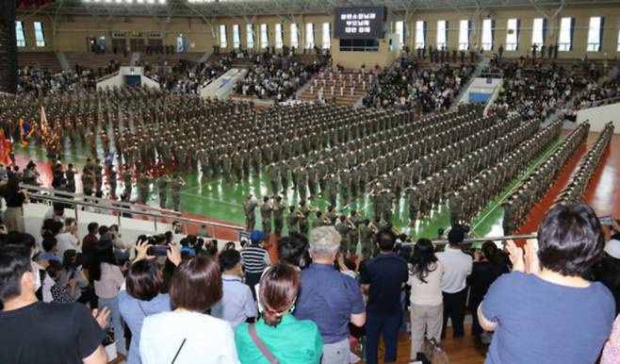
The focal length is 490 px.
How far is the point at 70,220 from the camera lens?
686 centimetres

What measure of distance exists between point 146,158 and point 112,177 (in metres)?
3.15

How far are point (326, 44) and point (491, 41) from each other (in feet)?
43.3

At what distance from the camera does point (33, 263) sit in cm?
330

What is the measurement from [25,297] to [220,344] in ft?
2.76

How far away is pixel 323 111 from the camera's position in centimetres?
2325

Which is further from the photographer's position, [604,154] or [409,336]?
[604,154]

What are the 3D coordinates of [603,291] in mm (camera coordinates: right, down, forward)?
(1139, 426, 1902)

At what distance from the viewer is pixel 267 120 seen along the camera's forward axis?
71.5ft

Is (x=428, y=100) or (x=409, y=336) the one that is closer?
(x=409, y=336)

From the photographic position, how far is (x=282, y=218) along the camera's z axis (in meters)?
10.9

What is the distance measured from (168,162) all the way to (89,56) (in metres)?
29.9

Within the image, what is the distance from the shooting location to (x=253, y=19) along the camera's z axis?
43938 millimetres

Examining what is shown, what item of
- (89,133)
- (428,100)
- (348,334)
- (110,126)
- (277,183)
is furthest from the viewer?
(428,100)

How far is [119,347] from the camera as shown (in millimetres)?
4297

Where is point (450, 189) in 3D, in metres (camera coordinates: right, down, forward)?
(3.80, 0.19, 13.22)

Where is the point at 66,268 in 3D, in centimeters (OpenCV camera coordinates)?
(-230, 81, 463)

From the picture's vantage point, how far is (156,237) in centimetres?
585

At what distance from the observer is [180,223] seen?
10125 millimetres

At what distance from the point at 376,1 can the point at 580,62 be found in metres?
14.5

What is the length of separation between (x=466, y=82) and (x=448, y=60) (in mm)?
3969

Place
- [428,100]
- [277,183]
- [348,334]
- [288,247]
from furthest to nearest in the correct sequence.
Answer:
[428,100], [277,183], [288,247], [348,334]
